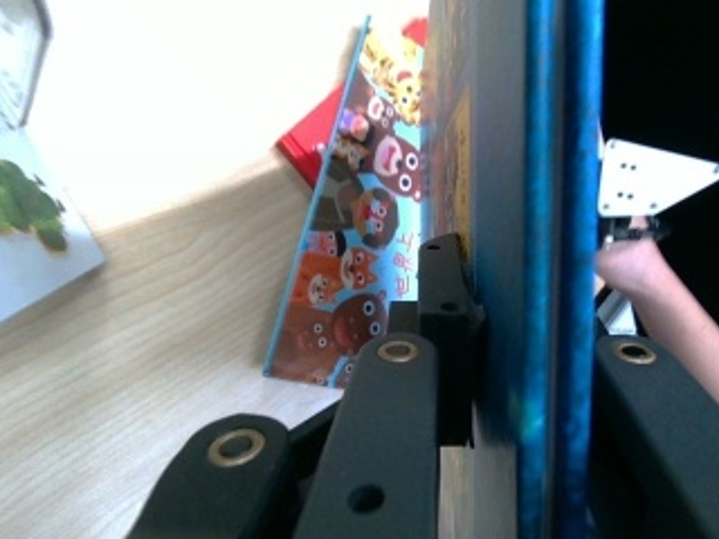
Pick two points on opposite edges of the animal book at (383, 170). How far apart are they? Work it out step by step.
Physical span ≈ 26.7 cm
Endpoints: (324, 385), (419, 43)
Apparent span = √((419 − 324)² + (385 − 43)²) = 355 px
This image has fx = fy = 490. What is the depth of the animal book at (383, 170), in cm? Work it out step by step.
Distance from the camera = focal length × physical span ÷ apparent span = 490 × 26.7 ÷ 355 = 36.9 cm
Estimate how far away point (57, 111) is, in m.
0.25
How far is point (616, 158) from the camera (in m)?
0.34
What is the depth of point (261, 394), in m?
0.32
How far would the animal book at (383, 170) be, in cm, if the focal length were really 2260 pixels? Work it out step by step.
Distance from the camera = focal length × physical span ÷ apparent span = 2260 × 26.7 ÷ 355 = 170.0 cm
